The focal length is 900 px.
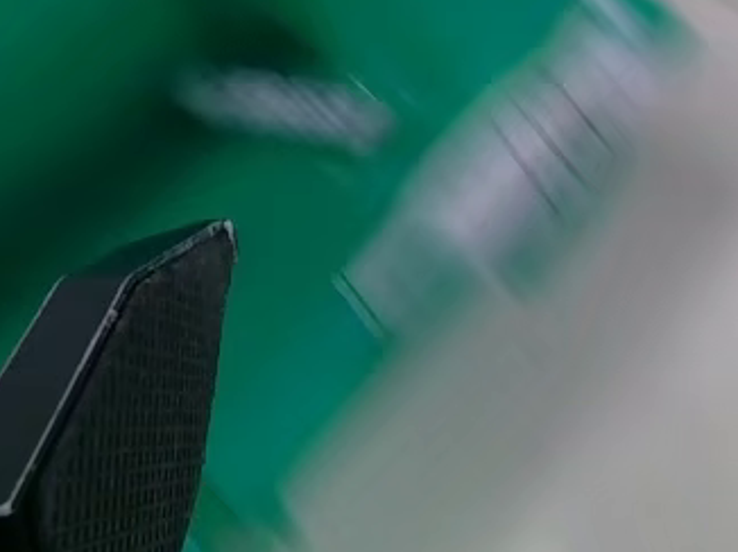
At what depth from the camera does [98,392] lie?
67 mm

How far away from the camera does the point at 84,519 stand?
0.066m

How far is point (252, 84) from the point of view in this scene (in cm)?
22.0

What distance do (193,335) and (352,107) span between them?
0.144 metres

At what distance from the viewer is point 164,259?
8.4 centimetres

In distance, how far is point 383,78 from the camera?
0.219m

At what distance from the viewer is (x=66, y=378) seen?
66mm

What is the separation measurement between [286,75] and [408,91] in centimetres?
3.4

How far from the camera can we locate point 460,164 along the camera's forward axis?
0.155 meters

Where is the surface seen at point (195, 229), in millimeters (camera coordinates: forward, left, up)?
(97, 19, 5)

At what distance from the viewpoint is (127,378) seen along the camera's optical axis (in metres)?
0.072

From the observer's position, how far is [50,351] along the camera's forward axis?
0.227ft

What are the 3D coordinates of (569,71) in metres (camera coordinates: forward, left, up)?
(0.162, -0.037, 0.038)

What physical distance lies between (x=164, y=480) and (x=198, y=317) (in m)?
0.017

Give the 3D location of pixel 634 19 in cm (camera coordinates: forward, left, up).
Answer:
(16.8, -5.2, 5.0)
